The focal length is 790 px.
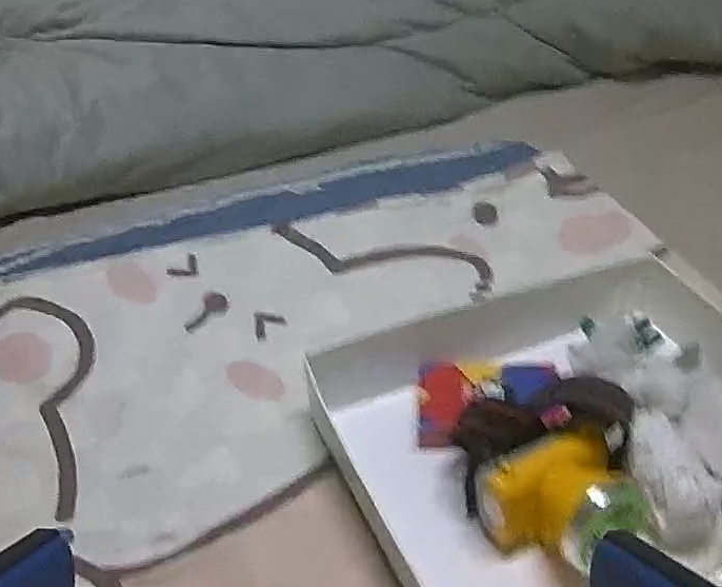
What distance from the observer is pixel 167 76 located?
2.495ft

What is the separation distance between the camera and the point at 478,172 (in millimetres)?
717

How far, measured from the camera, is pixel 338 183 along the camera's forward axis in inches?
28.45

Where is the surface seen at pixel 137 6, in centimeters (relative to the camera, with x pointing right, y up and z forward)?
(-24.0, 31.6, 79.5)

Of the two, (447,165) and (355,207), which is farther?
(447,165)

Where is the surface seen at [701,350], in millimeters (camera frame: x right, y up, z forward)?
(239, -37, 515)

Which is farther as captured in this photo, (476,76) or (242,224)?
(476,76)

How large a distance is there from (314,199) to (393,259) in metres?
0.110

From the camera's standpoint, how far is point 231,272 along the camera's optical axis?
23.43 inches

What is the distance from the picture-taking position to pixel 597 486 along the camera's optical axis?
36.0 cm

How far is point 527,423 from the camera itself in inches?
15.87

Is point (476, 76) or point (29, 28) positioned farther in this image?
point (476, 76)

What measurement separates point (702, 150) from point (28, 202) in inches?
28.03

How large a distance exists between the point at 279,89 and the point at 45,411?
426 millimetres

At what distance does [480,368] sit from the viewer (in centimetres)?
50.2

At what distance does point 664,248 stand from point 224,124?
1.420 ft

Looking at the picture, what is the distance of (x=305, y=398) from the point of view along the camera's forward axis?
0.512 metres

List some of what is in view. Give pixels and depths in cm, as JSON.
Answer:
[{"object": "yellow toy", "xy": [545, 487], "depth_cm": 38.4}, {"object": "grey quilt", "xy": [229, 7], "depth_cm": 80.1}, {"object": "bear blanket", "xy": [19, 387], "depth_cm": 51.2}]
